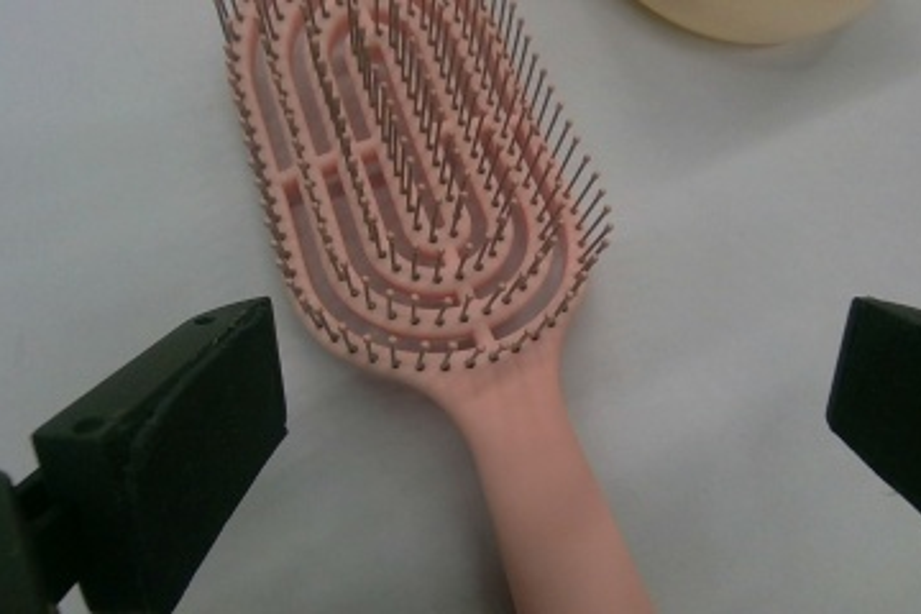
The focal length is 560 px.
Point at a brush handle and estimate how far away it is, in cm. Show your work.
Location: (569, 566)
Edge pixels: (492, 515), (593, 478)
Span in pixels = √((593 - 492)² + (515 - 478)²) = 108 px
Actual span ≈ 2.1 cm
Depth = focal length · actual span / span in pixels = 560 · 2.1 / 108 = 10.9 cm
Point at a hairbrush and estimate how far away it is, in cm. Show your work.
Location: (438, 211)
Edge pixels: (304, 322), (610, 228)
Span in pixels = √((610 - 304)² + (322 - 228)²) = 320 px
Actual span ≈ 7.9 cm
Depth = focal length · actual span / span in pixels = 560 · 7.9 / 320 = 13.8 cm
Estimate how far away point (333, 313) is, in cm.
12.6
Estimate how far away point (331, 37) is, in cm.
14.4
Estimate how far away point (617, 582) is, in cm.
10.1
